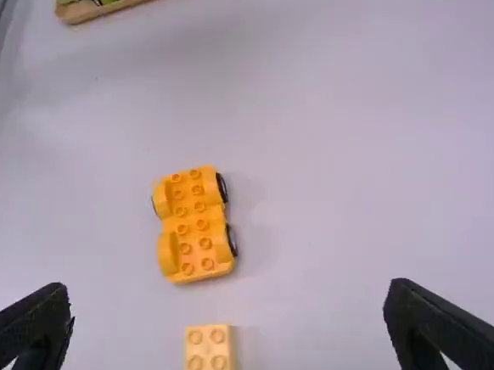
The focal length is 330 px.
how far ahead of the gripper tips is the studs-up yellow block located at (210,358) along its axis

Around 0.075 m

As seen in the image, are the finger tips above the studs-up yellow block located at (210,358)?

Yes

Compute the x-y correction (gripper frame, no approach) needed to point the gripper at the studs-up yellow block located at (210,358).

0.012 m left, then 0.131 m down

